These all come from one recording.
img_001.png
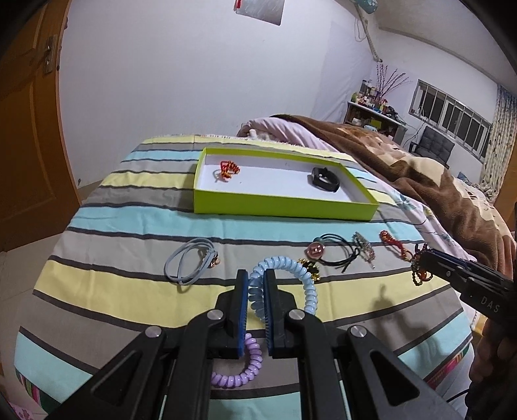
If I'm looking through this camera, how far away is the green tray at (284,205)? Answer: I'd estimate 25.4 centimetres.
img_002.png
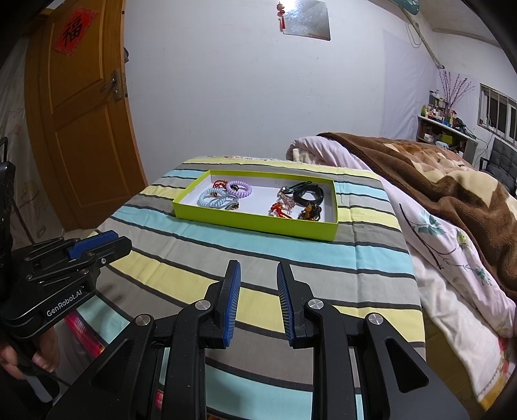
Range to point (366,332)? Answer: The depth is 5.9 centimetres.
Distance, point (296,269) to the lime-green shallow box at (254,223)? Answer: Looks like 9.5 centimetres.
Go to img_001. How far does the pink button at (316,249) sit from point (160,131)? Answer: It's about 126.7 centimetres.
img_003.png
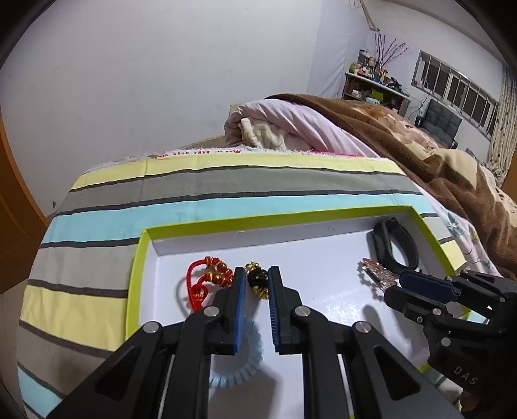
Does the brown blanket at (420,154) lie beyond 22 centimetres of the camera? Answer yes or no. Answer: Yes.
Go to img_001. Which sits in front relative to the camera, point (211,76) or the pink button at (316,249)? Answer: The pink button at (316,249), it seems.
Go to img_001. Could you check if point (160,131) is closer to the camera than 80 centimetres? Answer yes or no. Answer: No.
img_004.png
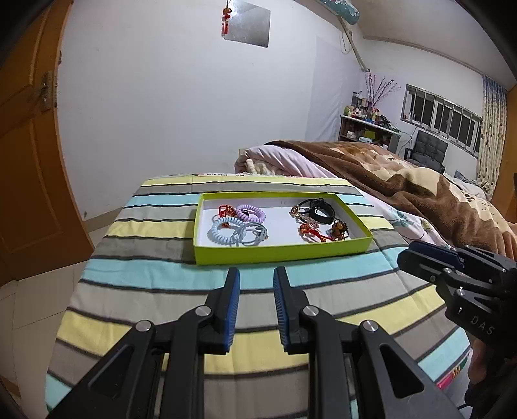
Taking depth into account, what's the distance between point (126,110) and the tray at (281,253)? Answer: Roughly 121.1 centimetres in a straight line.
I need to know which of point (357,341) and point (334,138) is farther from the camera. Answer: Point (334,138) is more distant.
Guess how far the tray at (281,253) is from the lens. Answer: 26.4 centimetres from the camera.
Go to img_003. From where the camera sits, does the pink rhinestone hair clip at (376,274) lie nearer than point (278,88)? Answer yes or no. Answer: Yes.
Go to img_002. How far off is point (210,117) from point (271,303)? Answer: roughly 133.9 centimetres
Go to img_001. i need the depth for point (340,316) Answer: Point (340,316) sits about 16.2 centimetres away.
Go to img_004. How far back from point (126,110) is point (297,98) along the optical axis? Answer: Approximately 70.9 centimetres.
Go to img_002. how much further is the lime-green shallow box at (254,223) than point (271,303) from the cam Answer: About 9.2 centimetres further away.
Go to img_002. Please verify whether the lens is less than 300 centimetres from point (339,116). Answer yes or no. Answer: Yes.
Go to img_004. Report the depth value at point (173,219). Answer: 34.0 centimetres.
